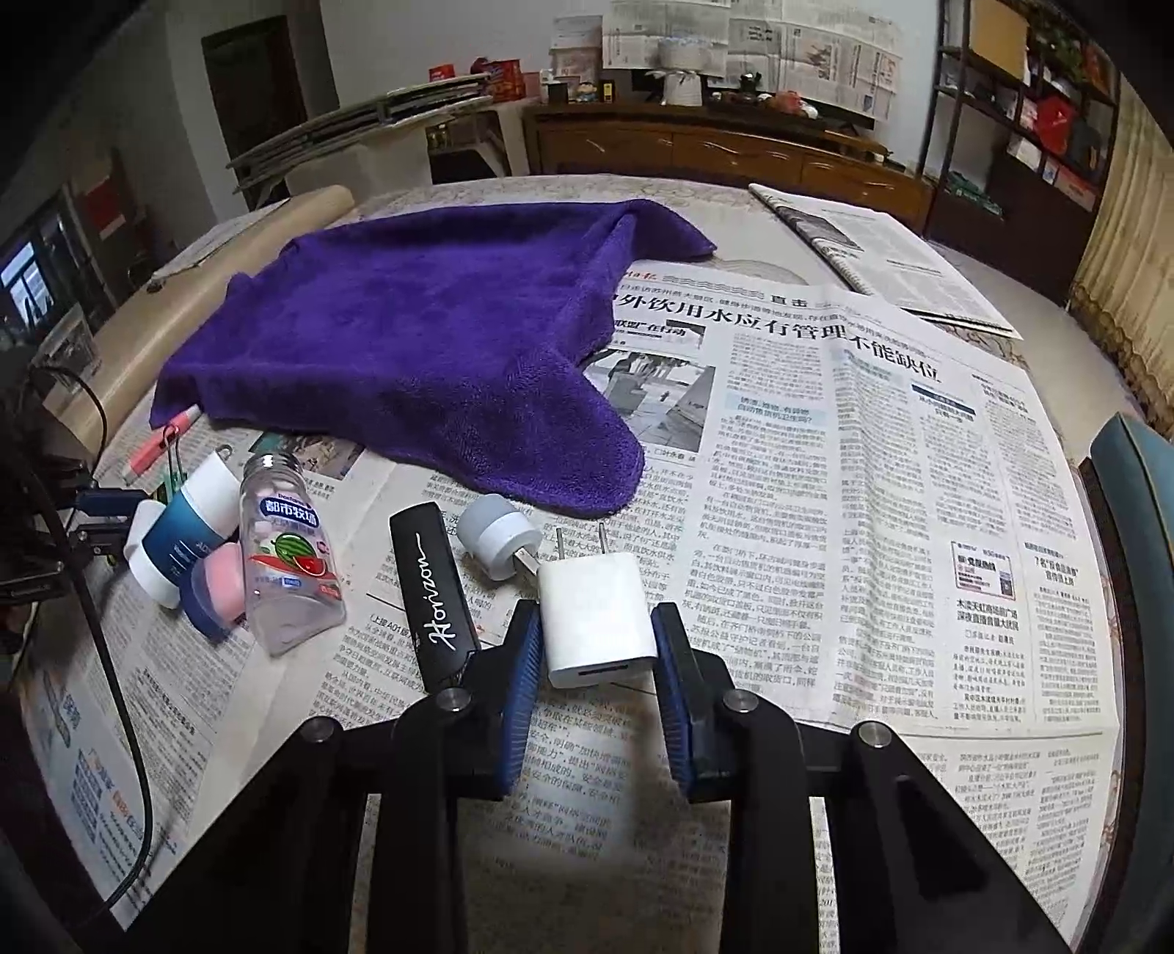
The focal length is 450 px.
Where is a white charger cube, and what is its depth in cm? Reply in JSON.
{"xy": [596, 627], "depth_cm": 10.2}
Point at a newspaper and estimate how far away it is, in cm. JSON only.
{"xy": [870, 249], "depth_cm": 31.2}
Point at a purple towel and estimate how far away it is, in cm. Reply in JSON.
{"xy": [434, 339], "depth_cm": 23.4}
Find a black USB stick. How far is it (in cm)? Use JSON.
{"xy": [430, 584], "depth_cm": 14.2}
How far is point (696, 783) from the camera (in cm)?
6.0
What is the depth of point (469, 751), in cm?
6.4
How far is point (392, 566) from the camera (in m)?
0.159
